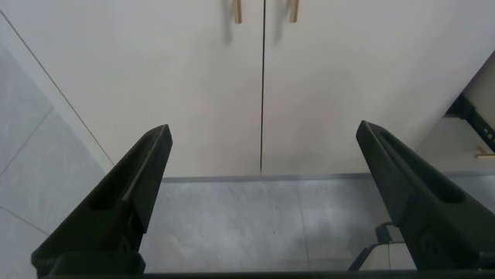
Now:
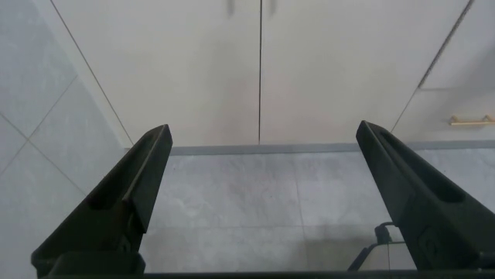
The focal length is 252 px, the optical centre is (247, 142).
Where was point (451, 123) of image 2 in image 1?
[477, 156]
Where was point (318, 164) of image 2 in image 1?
[325, 193]
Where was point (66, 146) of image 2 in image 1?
[37, 192]
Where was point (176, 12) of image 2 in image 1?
[163, 40]
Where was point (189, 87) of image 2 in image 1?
[182, 119]
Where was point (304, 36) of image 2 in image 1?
[314, 64]
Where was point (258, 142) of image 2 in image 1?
[260, 173]
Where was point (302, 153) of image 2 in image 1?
[307, 179]
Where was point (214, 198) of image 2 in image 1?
[211, 233]
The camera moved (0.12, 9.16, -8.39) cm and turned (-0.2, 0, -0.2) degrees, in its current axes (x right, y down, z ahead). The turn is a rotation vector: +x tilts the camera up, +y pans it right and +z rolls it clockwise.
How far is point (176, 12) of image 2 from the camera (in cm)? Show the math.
In image 1: (163, 40)
Lens distortion: small
With the camera's turn undone = (163, 40) rotated by (0.2, 0, 0.2) degrees = (163, 39)
Parallax in y = 39 - 12 = 27 px
Pixels from centre = 39 - 142 = -103 px
Depth = (focal length * move down - pixels from centre * move ahead) / parallax = (252 * 9.16 - (-103) * (-8.39)) / 27 = (2308.32 - 864.17) / 27 = 1444.15 / 27 = 53.5 cm
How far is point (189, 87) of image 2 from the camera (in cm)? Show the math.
In image 1: (182, 119)
Lens distortion: small
With the camera's turn undone = (182, 119) rotated by (0.2, 0, 0.2) degrees = (182, 118)
Parallax in y = 118 - 87 = 31 px
Pixels from centre = 118 - 142 = -24 px
Depth = (focal length * move down - pixels from centre * move ahead) / parallax = (252 * 9.16 - (-24) * (-8.39)) / 31 = (2308.32 - 201.36) / 31 = 2106.96 / 31 = 68.0 cm
